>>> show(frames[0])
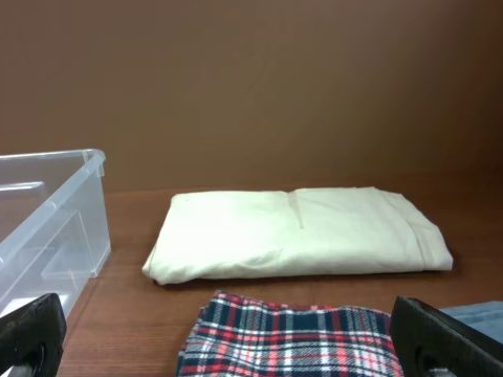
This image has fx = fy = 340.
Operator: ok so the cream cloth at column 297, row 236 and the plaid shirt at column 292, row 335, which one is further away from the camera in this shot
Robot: the cream cloth
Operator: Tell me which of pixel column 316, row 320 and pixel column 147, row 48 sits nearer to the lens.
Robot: pixel column 316, row 320
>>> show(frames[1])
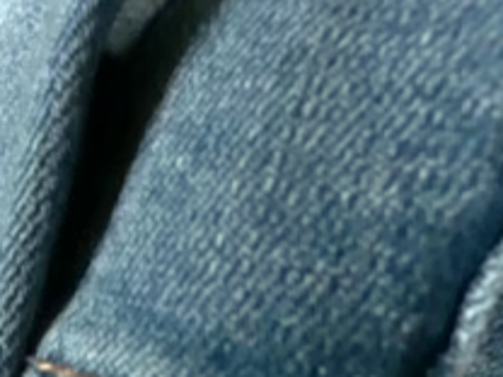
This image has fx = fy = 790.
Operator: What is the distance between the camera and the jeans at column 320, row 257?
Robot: 6.0 cm
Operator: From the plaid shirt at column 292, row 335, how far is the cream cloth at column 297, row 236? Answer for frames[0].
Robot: 14.7 cm
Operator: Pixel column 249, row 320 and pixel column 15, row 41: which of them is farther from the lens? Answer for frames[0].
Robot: pixel column 15, row 41
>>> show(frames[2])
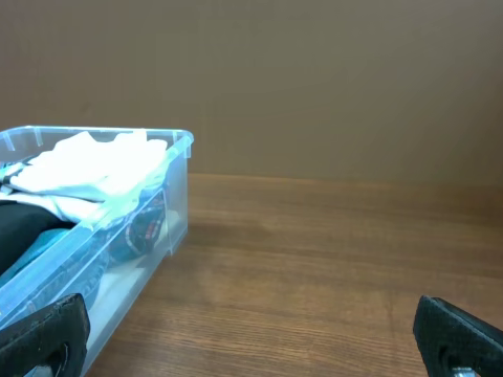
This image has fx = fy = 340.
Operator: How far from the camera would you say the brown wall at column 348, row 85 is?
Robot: 54.6 cm
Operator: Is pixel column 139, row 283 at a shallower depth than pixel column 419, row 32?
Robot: yes
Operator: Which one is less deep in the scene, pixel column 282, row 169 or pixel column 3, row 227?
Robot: pixel column 3, row 227
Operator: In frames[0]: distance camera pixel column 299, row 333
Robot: 27.4 cm
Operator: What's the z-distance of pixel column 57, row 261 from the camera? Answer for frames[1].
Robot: 6.5 cm
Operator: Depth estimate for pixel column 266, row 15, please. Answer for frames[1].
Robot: 6.7 cm
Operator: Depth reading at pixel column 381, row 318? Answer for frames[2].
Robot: 32.7 cm
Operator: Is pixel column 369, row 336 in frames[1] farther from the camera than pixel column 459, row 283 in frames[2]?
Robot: no
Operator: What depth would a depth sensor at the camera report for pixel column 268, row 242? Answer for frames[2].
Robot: 44.9 cm
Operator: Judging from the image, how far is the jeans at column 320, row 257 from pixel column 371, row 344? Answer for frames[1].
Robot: 0.7 cm
